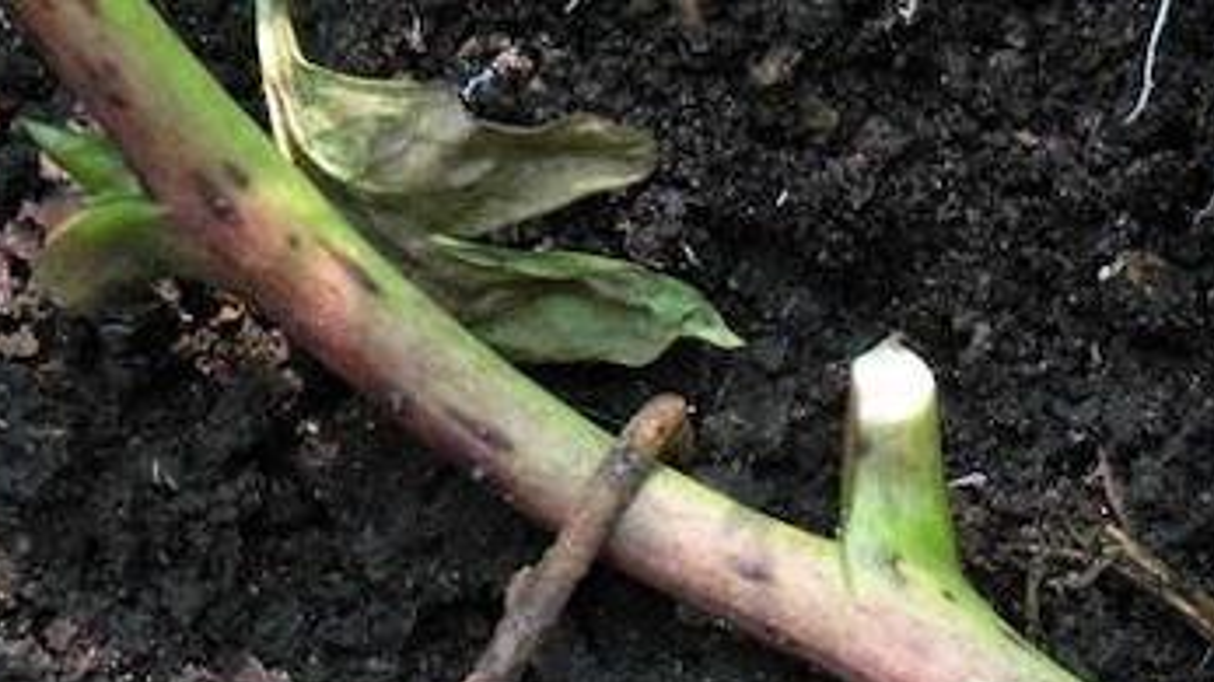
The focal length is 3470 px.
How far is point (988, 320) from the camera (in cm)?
50.6
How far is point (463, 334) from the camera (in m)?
0.496
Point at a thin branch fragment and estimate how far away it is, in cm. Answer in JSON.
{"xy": [547, 599], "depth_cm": 48.3}
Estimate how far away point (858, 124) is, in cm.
50.8
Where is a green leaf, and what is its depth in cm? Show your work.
Position in the image: (568, 306)
Edge pixels: (421, 278), (739, 337)
Size in pixels = sqrt((739 - 421)^2 + (337 - 278)^2) = 323 px
Real size ≈ 4.7 cm
Distance from the camera = focal length * real size / size in pixels = 3470 * 4.7 / 323 = 50.5 cm
